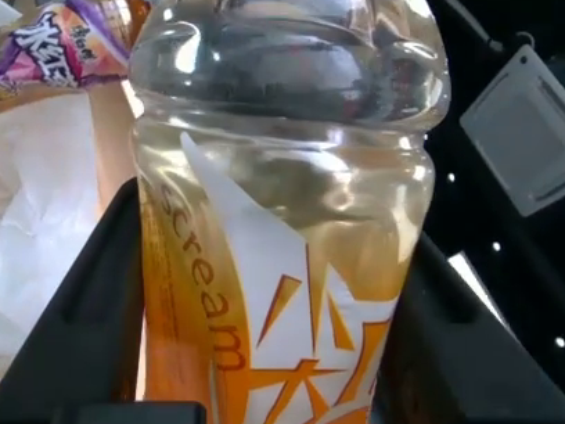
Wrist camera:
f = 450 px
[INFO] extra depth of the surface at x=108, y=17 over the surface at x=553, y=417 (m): 0.215
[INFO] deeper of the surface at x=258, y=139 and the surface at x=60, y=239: surface at x=60, y=239
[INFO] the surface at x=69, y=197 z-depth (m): 0.399
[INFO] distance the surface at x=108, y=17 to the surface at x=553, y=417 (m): 0.307
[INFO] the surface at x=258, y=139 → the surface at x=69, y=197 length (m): 0.374
